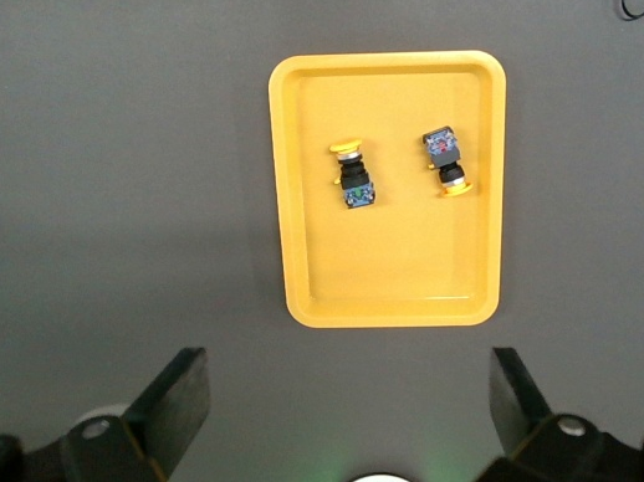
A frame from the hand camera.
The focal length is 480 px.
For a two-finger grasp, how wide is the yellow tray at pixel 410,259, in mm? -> Just about 265 millimeters.
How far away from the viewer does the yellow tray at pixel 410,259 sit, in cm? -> The yellow tray at pixel 410,259 sits about 61.8 centimeters away.
